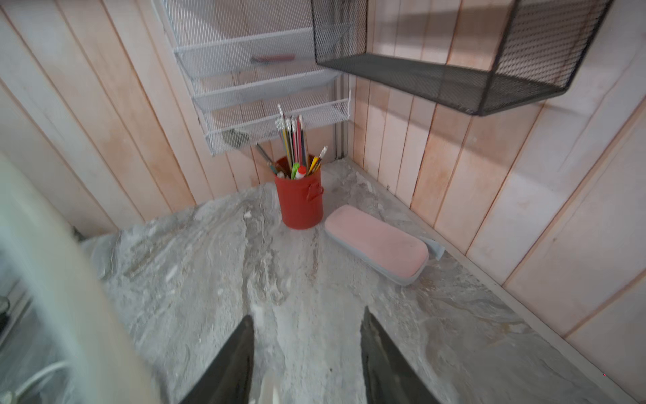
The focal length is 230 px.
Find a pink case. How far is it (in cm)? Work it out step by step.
Pixel: (377, 244)
Edges: (323, 223), (425, 266)
Apparent span = sqrt((425 - 323)**2 + (266 - 223)**2) = 111 px
True span ~ 17.8 cm
Distance from the camera = focal length * true span / apparent span = 230 * 17.8 / 111 = 36.9 cm
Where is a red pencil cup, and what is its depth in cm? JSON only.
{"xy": [299, 199], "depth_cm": 42.3}
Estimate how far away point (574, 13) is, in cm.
17.4
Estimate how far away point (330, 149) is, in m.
0.67
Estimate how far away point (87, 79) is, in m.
0.42
